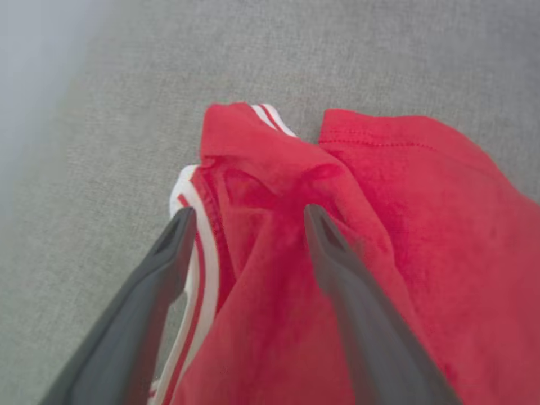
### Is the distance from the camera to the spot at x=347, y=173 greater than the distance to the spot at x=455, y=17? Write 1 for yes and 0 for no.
0

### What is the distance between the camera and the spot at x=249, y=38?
7.5 inches

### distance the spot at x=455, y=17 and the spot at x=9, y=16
16.6 inches

